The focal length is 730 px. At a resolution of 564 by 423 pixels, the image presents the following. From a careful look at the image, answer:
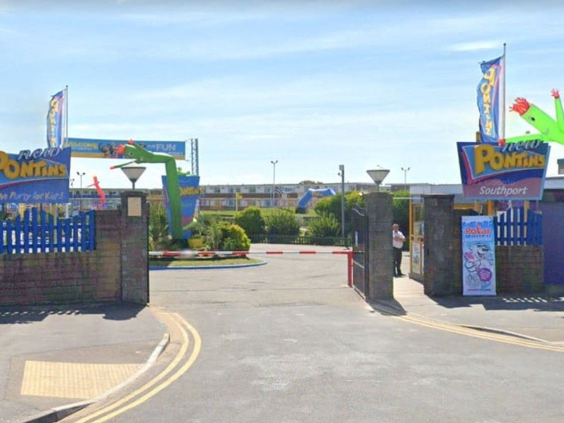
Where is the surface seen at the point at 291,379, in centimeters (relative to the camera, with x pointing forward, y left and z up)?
(975, -13, -226)

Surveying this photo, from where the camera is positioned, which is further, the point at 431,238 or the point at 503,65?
the point at 503,65

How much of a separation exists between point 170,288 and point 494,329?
31.9ft

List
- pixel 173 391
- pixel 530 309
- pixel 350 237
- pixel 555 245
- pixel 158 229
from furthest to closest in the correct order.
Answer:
pixel 350 237 → pixel 158 229 → pixel 555 245 → pixel 530 309 → pixel 173 391

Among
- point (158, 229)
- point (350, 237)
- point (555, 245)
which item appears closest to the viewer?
point (555, 245)

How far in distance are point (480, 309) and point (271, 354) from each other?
6457mm

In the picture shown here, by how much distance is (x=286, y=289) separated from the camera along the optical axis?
20.5 m

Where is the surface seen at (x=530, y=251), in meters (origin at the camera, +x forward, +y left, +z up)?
(18.29, -6.26, -1.02)

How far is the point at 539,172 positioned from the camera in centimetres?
1876

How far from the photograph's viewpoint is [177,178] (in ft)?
112

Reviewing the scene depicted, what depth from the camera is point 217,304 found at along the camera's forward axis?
57.4 ft

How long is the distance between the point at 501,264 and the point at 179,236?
59.3ft

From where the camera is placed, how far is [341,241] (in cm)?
4687

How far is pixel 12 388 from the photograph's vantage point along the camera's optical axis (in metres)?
9.00

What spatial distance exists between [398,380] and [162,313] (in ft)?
25.4

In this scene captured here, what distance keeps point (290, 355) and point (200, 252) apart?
1355 centimetres

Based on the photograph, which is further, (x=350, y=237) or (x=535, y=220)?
(x=350, y=237)

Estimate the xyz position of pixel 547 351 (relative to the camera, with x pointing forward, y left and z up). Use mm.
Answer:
(11731, -4288, -2264)

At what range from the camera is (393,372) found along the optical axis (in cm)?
1016

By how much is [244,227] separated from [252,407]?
42.9m

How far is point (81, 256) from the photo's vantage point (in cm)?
1640

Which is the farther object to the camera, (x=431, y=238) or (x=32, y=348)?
(x=431, y=238)

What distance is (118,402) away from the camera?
28.5 ft
